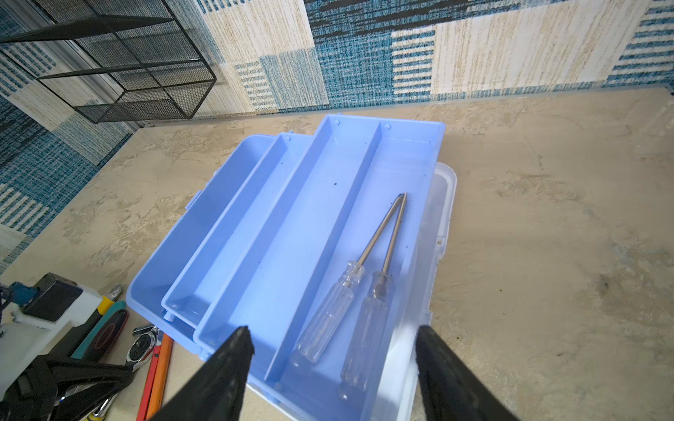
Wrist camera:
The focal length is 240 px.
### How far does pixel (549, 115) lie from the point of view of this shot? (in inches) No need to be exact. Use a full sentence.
The estimated depth of pixel (549, 115) from the camera is 14 in.

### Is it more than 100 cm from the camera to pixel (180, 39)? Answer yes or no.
no

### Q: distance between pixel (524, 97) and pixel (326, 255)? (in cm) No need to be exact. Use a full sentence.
The estimated distance from pixel (326, 255) to pixel (524, 97) is 43 cm.

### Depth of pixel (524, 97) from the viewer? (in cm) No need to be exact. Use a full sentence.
The z-distance from the camera to pixel (524, 97) is 39 cm.

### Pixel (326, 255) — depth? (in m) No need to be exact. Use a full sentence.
Seen from the camera, pixel (326, 255) lies at a depth of 0.18 m.

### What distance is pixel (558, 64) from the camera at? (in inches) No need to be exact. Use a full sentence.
The distance between the lens and pixel (558, 64) is 15 in.

